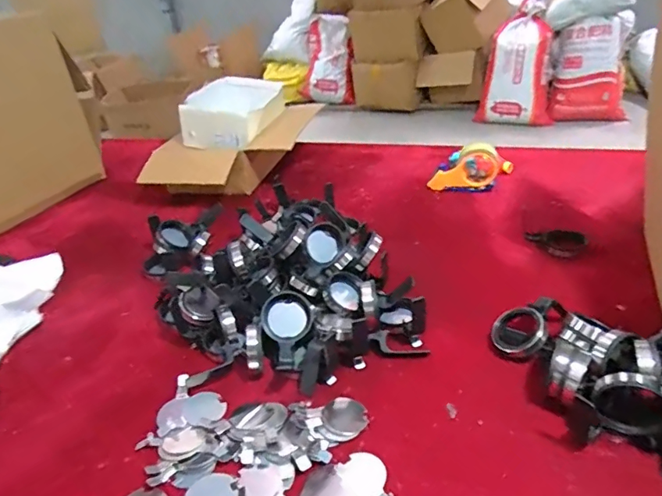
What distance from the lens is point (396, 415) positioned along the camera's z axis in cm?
61.2

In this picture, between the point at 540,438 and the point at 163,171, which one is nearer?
the point at 540,438

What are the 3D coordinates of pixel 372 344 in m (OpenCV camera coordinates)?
(0.060, 0.138, 0.694)

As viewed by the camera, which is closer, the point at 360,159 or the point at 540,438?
the point at 540,438

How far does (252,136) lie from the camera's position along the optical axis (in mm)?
1263

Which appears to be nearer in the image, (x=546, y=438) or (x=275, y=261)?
(x=546, y=438)

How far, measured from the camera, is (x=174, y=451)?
59.4 centimetres

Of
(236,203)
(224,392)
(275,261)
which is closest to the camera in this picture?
(224,392)

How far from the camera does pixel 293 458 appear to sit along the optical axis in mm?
556

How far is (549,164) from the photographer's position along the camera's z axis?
128.1 centimetres

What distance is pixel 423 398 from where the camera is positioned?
2.070 feet

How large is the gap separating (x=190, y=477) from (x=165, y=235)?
54.9 cm

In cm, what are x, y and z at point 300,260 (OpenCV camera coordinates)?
(-5.0, 2.0, 80.2)

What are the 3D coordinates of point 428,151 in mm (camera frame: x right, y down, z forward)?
(262, -258, 1296)

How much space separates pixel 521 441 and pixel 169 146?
1.133 m

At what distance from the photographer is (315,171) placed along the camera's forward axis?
55.68 inches

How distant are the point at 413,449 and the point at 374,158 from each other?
3.092 ft

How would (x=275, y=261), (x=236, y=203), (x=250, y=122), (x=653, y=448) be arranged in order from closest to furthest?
(x=653, y=448) < (x=275, y=261) < (x=236, y=203) < (x=250, y=122)

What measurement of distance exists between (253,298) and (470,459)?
0.388 m

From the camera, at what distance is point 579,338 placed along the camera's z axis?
624mm

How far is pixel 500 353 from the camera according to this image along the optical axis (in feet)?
2.220

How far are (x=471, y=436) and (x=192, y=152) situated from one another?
1038 mm

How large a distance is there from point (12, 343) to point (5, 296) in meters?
0.133
